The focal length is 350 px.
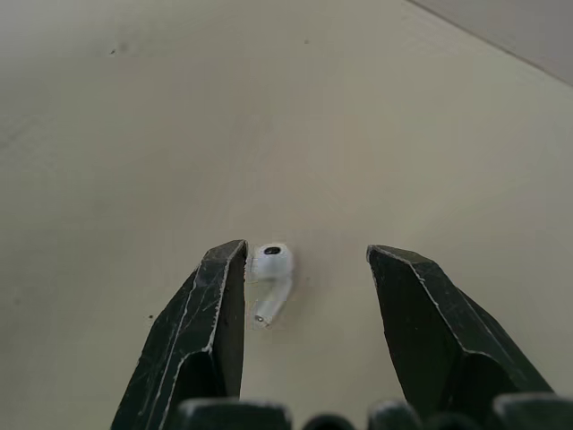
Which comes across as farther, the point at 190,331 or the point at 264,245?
the point at 264,245

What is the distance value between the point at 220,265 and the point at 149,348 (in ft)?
0.072

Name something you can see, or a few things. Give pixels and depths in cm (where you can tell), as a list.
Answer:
- table (421, 107)
- earbud (270, 270): 11.5 cm

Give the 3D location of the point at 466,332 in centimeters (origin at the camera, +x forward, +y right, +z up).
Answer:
(6.1, 3.1, -2.0)

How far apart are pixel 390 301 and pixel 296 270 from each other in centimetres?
4.2

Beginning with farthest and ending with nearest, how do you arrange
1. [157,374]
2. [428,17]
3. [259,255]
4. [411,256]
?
1. [428,17]
2. [259,255]
3. [411,256]
4. [157,374]

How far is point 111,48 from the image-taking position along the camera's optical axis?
16.3 cm

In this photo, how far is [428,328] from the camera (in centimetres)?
6.7

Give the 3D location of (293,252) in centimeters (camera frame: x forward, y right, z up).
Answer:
(12.1, 0.1, -1.2)

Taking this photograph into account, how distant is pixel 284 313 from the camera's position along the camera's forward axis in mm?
107

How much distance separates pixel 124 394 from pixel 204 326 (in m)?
0.016

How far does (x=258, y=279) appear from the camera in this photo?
0.379 feet

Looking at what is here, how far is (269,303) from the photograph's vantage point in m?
0.110

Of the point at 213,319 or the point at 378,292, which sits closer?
the point at 213,319

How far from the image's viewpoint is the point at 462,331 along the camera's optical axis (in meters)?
0.062

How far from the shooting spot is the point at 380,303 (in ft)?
0.285

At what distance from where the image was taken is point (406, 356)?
0.242 feet
